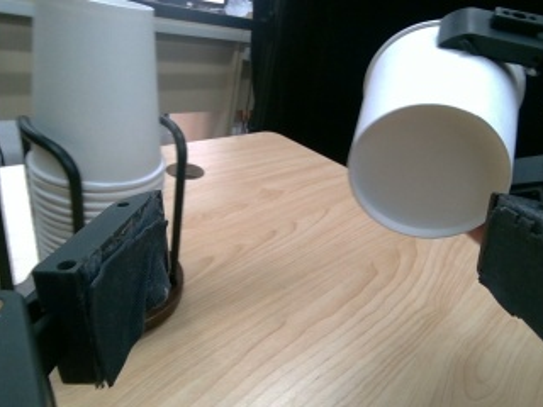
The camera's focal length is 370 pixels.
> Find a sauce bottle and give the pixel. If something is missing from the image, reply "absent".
absent
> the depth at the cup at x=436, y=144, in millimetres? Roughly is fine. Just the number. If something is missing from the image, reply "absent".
138
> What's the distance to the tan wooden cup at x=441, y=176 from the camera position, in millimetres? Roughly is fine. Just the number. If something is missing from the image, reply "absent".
absent
